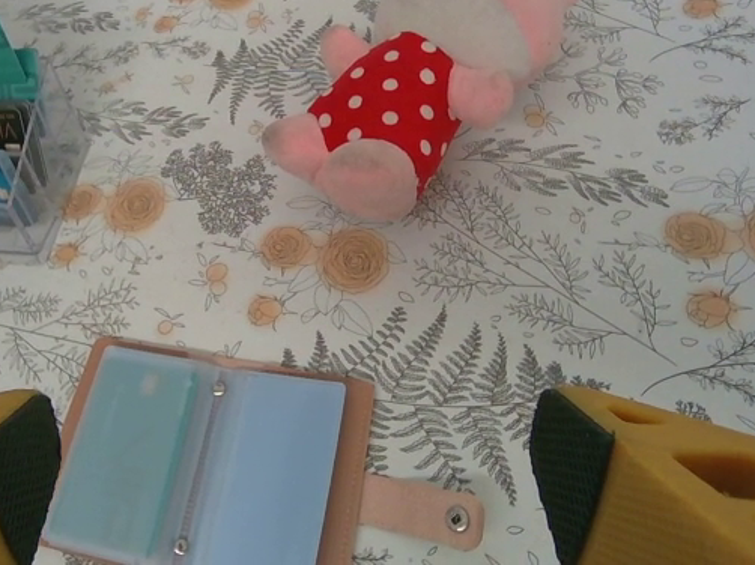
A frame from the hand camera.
> Is the claim 'the wallet is not on the left side of the photo' correct?
A) yes B) no
B
> Held up as a printed transparency and seen from its reverse side, which side of the wallet would the pink plush be on, right or left?
A) right B) left
B
> If the pink plush were moved farther out on its current side of the gripper, which way would it go in the image, right or left?
A) left B) right
B
